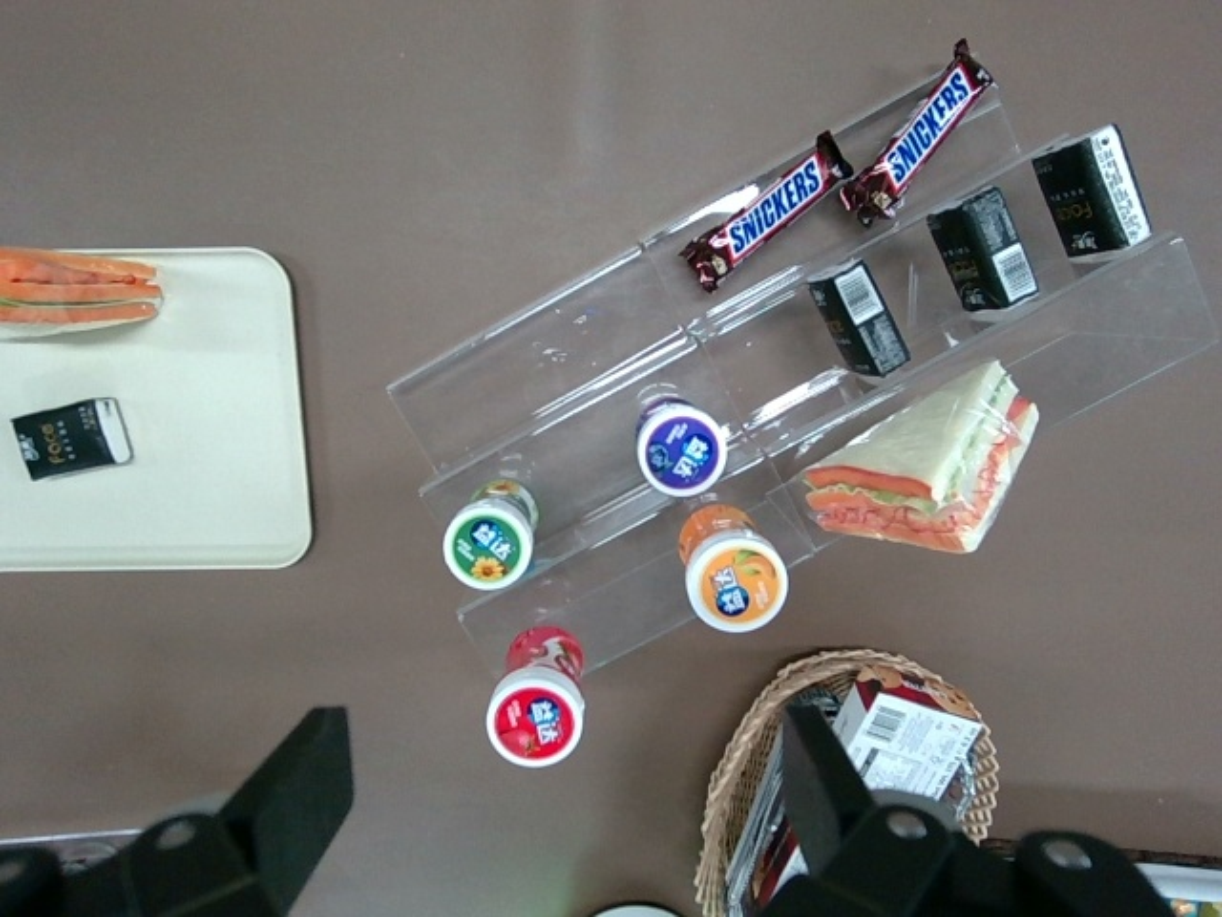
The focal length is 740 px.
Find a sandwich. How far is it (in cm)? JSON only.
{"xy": [923, 478], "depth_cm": 37.5}
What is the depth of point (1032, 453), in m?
0.621
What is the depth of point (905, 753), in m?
0.540
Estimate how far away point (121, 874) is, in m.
0.091
